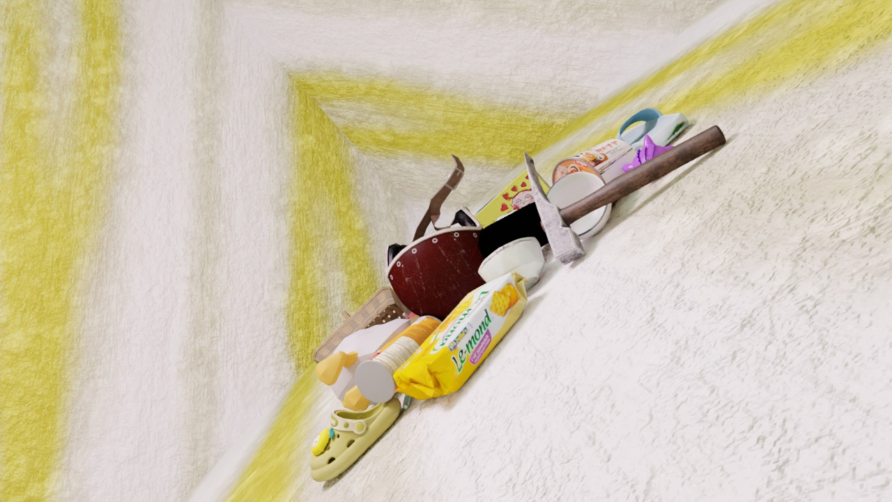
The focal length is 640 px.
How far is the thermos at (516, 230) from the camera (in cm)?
122.9
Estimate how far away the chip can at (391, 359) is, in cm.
113.3
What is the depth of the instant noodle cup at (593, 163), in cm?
114.9
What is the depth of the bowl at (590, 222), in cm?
107.7
